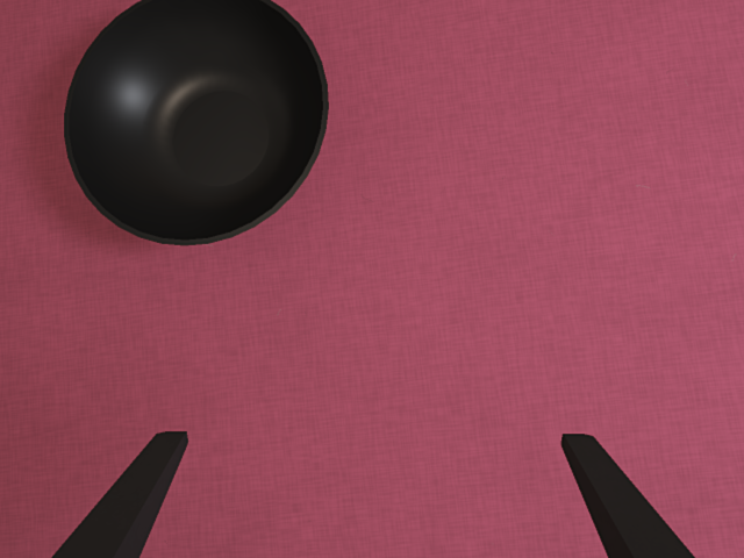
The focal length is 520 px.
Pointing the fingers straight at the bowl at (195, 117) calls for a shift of 10.8 centimeters to the left and 5.6 centimeters up.
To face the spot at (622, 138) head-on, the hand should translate 13.8 centimeters to the right and 4.7 centimeters up.
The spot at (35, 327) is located 26.8 centimeters from the end effector's fingertips.
